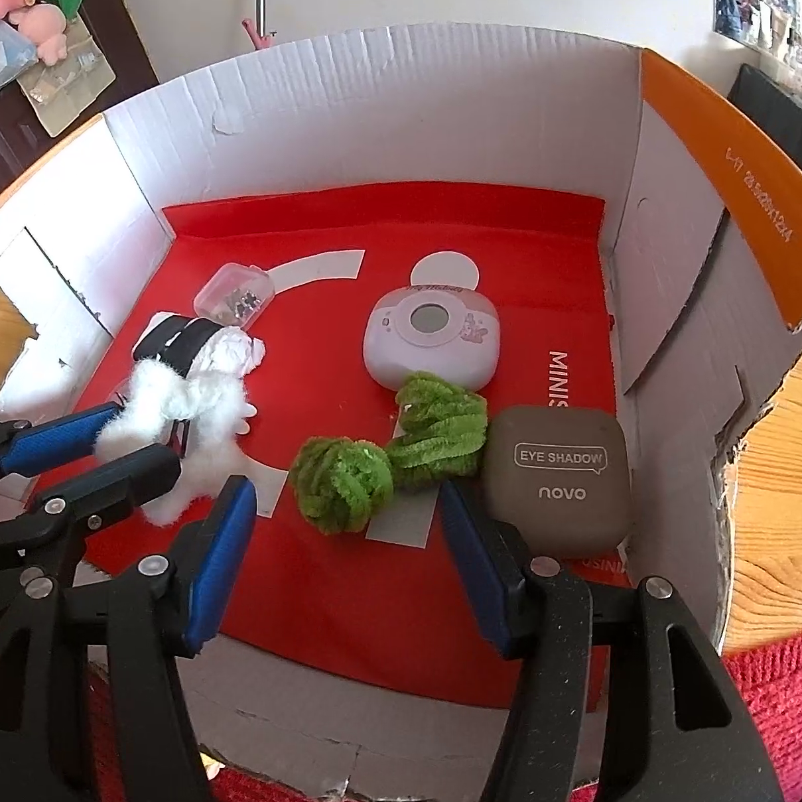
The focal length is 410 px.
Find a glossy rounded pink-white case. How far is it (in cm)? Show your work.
Position in the image: (432, 343)
Edges: (363, 336), (500, 338)
Size in pixels = √((500 − 363)² + (338 − 336)²) = 137 px
True size ≈ 5.0 cm
Depth = focal length × true size / size in pixels = 410 × 5.0 / 137 = 15.0 cm
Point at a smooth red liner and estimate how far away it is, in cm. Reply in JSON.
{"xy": [349, 595], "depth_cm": 11.7}
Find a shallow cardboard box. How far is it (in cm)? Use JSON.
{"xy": [402, 111], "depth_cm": 15.1}
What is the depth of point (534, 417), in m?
0.12
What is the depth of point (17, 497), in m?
0.16
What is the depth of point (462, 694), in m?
0.09
